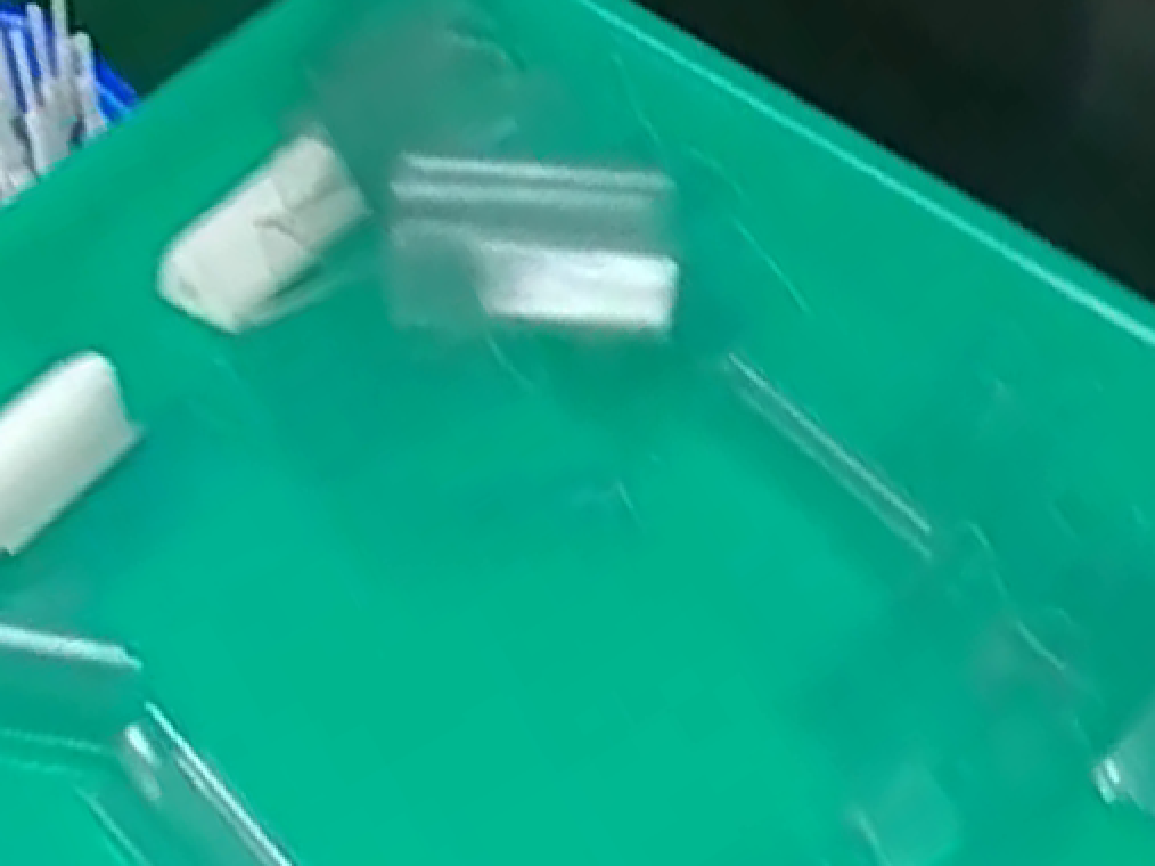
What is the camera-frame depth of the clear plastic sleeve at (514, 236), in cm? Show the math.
Opposite edges: (384, 234), (678, 256)
True size across the line of sight ~ 5.8 cm
Size in the image = sqrt((678 - 384)**2 + (256 - 234)**2) = 295 px
Focal length ~ 1780 px
Depth = focal length * true size / size in the image = 1780 * 5.8 / 295 = 35.0 cm
